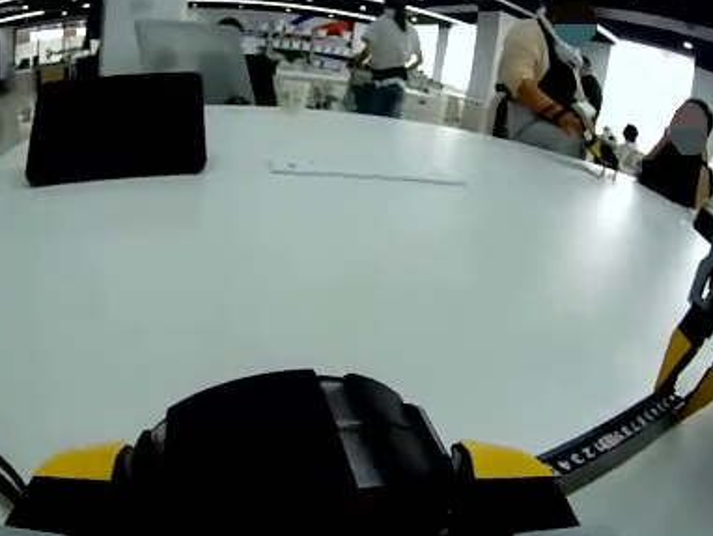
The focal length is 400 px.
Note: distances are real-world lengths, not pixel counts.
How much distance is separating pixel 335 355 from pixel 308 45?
6101 mm

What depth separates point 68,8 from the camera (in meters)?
3.470

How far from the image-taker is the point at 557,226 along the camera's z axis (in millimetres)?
514

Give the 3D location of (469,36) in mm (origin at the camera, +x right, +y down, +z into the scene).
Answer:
(1880, -3592, 5284)

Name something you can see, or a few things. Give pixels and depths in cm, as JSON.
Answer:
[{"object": "case", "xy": [292, 501], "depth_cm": 6.5}]

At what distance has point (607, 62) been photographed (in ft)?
14.071

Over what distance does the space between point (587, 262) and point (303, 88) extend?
76.3cm

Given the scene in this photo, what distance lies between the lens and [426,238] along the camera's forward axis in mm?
387

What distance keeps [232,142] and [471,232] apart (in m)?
0.401

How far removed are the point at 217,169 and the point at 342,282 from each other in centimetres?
28.3

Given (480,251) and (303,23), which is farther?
(303,23)

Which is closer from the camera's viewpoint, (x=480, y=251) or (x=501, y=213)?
(x=480, y=251)

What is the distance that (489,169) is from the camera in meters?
0.758

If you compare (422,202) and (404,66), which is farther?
(404,66)

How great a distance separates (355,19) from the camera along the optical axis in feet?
17.658

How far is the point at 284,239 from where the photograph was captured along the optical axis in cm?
32.9

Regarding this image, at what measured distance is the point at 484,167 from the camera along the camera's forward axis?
2.503ft

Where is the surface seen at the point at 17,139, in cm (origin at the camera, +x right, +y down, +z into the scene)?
(-329.8, -130.5, 268.5)
